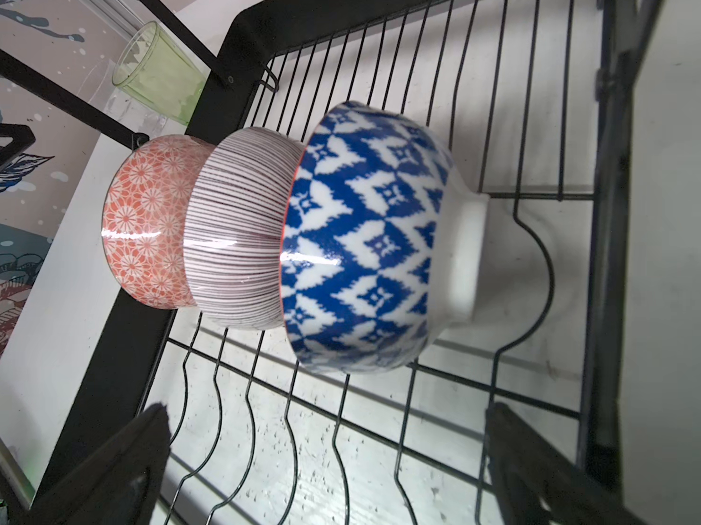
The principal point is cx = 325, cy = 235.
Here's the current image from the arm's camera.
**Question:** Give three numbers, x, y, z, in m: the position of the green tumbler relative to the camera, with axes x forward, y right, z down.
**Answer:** (0.352, -0.189, -0.168)

